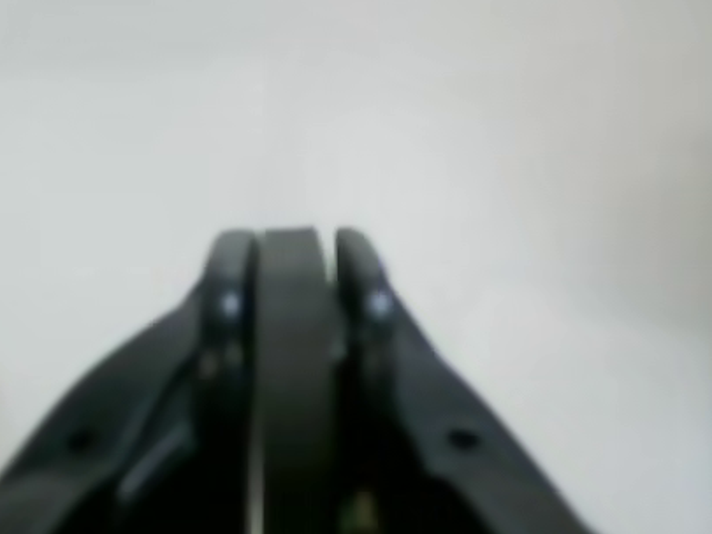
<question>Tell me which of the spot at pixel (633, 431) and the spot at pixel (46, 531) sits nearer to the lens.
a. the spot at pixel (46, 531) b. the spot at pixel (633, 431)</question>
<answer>a. the spot at pixel (46, 531)</answer>
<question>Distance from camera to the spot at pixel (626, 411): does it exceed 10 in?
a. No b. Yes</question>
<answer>a. No</answer>
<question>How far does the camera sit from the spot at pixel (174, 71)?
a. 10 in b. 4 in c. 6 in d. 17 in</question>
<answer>c. 6 in</answer>
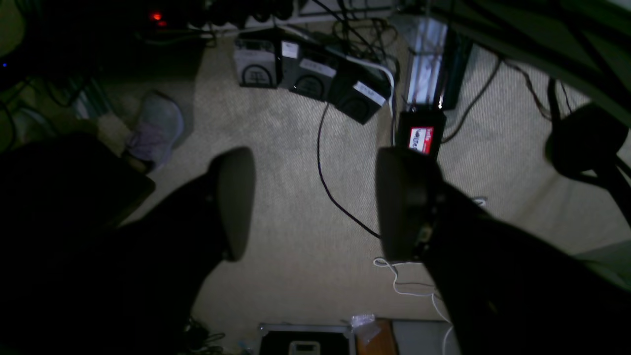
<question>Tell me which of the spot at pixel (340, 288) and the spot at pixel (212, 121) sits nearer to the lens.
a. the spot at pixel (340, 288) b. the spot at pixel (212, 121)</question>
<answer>b. the spot at pixel (212, 121)</answer>
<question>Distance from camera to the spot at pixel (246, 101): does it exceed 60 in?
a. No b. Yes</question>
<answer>a. No</answer>
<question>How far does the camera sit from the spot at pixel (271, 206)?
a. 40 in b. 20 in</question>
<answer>a. 40 in</answer>
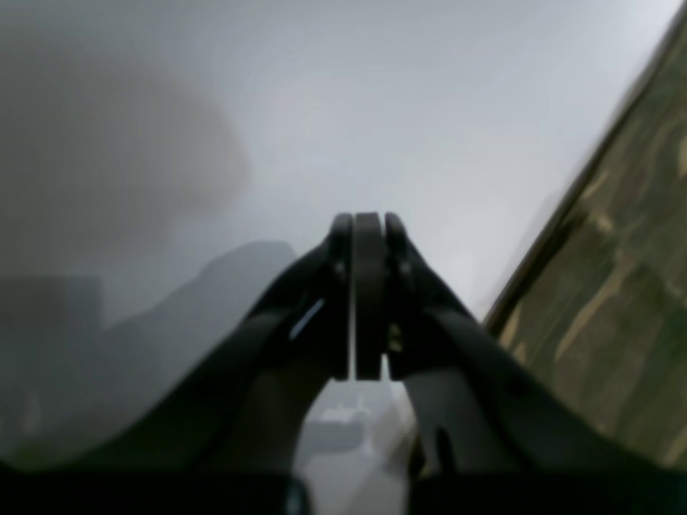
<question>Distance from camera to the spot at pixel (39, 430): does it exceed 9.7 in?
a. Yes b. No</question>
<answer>b. No</answer>
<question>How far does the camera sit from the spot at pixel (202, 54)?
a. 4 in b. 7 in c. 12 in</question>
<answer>b. 7 in</answer>
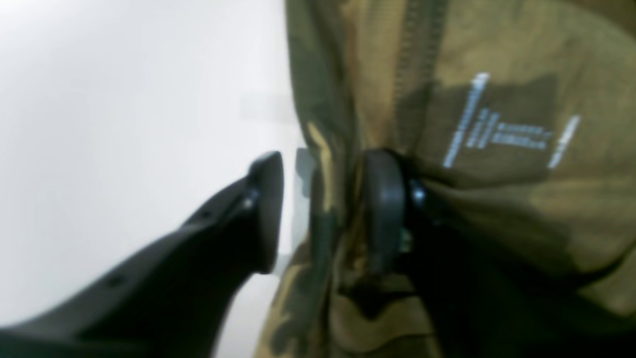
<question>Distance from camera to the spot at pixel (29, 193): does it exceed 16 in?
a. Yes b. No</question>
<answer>b. No</answer>
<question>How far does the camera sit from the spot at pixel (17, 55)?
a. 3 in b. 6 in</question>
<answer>b. 6 in</answer>
